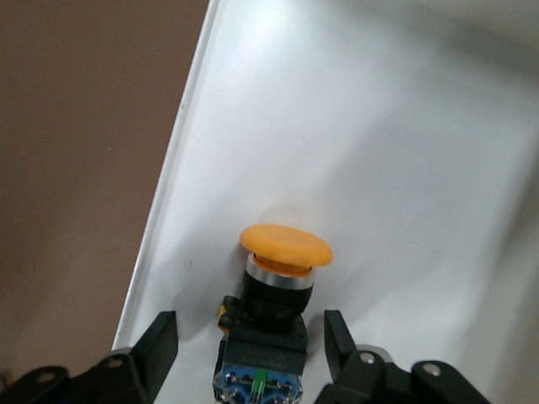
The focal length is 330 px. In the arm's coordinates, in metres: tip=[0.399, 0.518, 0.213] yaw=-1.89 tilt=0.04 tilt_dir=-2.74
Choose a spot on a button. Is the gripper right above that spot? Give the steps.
Button: pixel (273, 316)
Where the gripper would land: (250, 321)
Offset right in the picture: about 0.010 m
Offset up in the picture: about 0.020 m
Picture right, in the arm's axes = (cos(yaw), sin(yaw)) = (cos(-1.89), sin(-1.89)) = (-0.314, -0.949)
Picture up, in the arm's axes = (-sin(yaw), cos(yaw)) = (0.949, -0.314)
Move = offset right * picture right + offset up * picture up = 0.010 * (-0.314, -0.949) + 0.020 * (0.949, -0.314) = (0.016, -0.016) m
New position = tip + move = (0.399, 0.518) + (0.016, -0.016) = (0.415, 0.502) m
Length of the move = sqrt(0.016^2 + (-0.016)^2) = 0.023 m
Lined up (within 0.02 m)? 0.023 >= 0.02, so no
